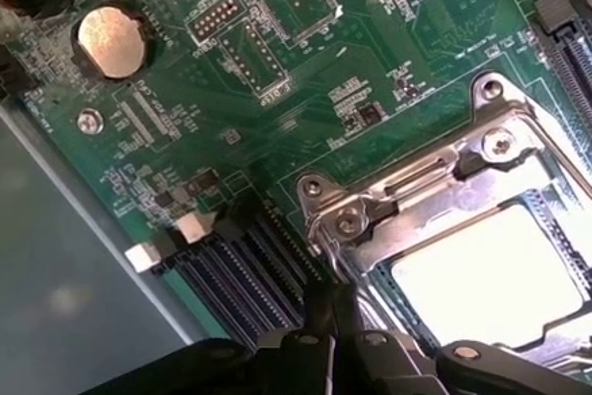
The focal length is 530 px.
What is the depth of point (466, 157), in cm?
14.1
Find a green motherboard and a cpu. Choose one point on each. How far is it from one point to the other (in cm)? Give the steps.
Green motherboard: pixel (371, 49), depth ≈ 13.9 cm
Cpu: pixel (485, 272), depth ≈ 14.7 cm
Gap in the image plane ≈ 6.9 cm
Depth gap = 14.7 − 13.9 = 0.8 cm
Straight-line distance = √(gap in the image plane² + depth gap²) = √(6.9² + 0.8²) = 6.9 cm
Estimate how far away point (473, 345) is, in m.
0.104
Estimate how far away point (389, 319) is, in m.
0.159
